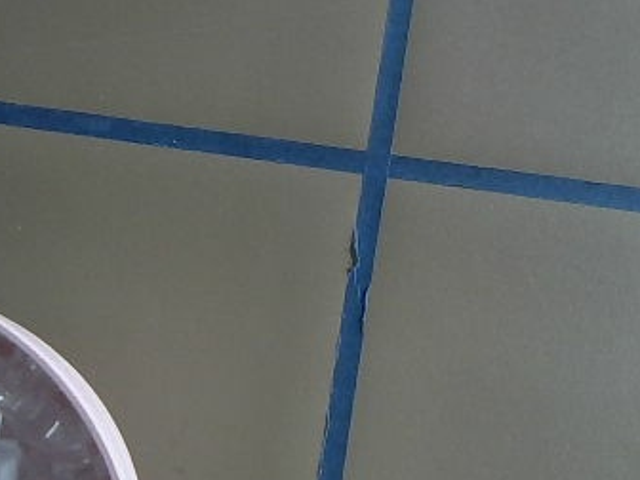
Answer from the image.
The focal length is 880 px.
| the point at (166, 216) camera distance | 37.8 cm |
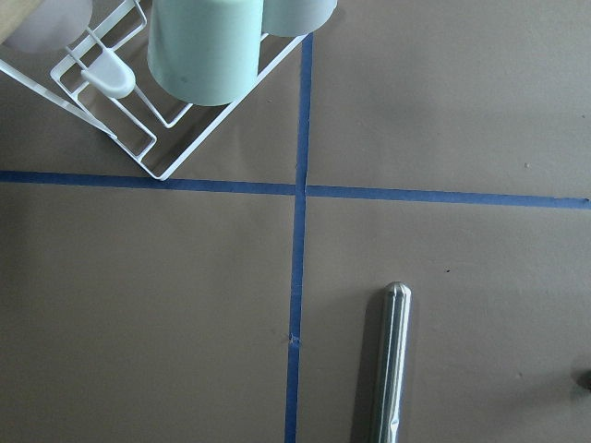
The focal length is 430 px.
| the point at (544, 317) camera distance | 38.7 cm |
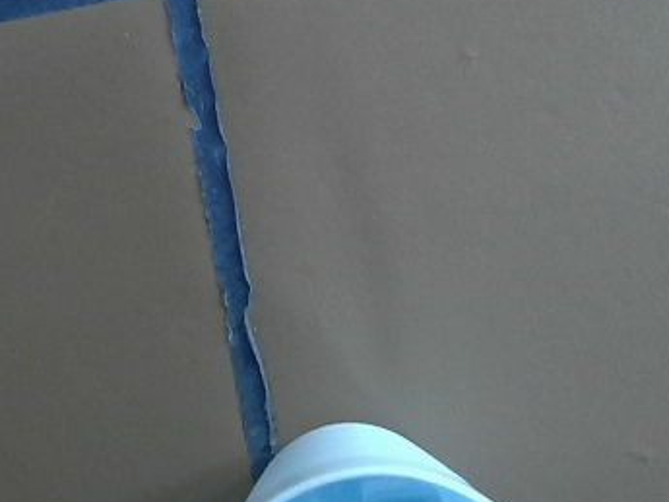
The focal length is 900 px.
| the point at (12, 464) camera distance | 26.1 cm |
